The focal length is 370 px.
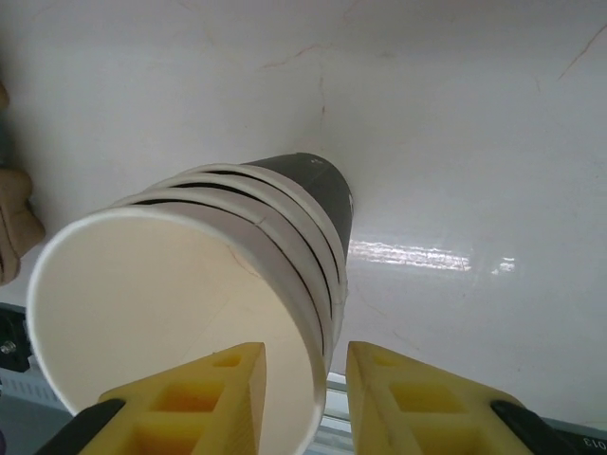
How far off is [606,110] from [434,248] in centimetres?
11.0

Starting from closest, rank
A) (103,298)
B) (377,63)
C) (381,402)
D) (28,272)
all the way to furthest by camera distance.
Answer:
(381,402) < (103,298) < (377,63) < (28,272)

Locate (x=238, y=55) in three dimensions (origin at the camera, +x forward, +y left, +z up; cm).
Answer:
(22.3, 3.8, 10.4)

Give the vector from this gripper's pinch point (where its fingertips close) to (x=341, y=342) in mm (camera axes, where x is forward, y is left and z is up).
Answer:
(180, -28, -51)

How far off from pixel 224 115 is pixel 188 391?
0.651 feet

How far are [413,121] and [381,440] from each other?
7.29 inches

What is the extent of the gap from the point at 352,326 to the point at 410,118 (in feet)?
0.481

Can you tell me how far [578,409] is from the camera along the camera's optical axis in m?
0.242

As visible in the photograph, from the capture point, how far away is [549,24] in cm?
17.8

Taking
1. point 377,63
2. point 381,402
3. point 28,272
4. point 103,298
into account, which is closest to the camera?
point 381,402

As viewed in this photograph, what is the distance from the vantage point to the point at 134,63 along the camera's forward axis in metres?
0.244

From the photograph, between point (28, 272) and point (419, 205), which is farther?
point (28, 272)

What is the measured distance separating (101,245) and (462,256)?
19.8 centimetres

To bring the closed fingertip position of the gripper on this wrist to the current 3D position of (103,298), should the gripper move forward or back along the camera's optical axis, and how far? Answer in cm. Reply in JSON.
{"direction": "forward", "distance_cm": 2.6}

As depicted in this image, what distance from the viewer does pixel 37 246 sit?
0.327 m

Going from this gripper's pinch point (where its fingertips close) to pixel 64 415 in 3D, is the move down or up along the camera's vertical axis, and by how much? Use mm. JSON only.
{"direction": "down", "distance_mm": 175}

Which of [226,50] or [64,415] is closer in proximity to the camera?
[226,50]

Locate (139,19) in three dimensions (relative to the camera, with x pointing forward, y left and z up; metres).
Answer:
(0.232, 0.102, 0.131)

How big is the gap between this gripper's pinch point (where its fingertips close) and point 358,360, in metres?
0.019

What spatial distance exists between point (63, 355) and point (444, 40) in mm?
216

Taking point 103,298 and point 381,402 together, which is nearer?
point 381,402

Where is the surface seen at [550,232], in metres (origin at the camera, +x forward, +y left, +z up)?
(0.210, -0.141, -0.003)

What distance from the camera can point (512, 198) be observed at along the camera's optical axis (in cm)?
20.9

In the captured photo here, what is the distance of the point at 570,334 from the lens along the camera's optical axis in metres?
0.227

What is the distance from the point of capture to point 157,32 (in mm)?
232

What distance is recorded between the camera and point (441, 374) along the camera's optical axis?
2.86 inches

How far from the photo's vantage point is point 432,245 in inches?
9.10
